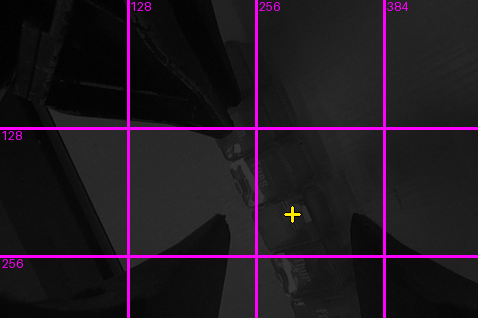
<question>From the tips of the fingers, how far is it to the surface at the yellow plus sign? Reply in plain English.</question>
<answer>I estimate 0.056 m.</answer>
